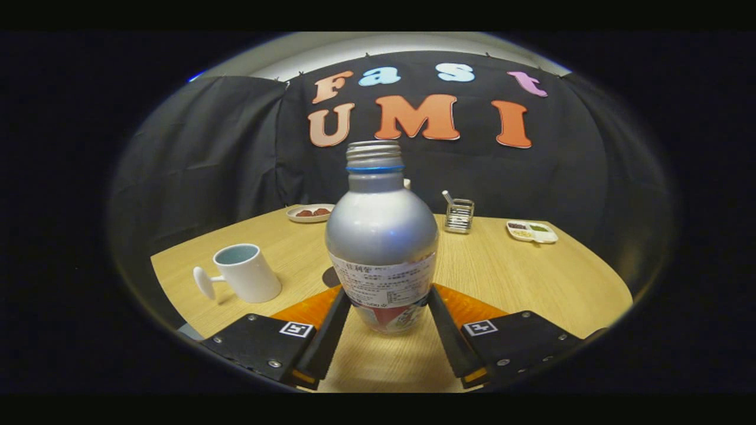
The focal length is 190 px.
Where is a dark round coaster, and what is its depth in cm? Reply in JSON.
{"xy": [332, 281], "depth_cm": 32.9}
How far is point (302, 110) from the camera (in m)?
0.898
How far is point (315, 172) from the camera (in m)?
1.032
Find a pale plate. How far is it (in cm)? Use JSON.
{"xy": [316, 219], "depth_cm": 66.5}
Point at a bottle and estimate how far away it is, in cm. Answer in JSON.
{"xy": [381, 228], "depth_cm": 9.1}
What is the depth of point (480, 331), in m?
0.069
